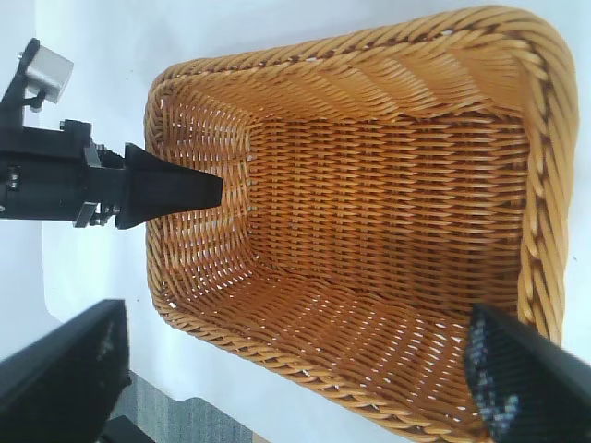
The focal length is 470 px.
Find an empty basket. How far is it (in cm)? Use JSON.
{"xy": [545, 185], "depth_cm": 17.4}
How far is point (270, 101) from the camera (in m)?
0.320
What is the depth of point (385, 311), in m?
0.304
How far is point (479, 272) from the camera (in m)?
0.271
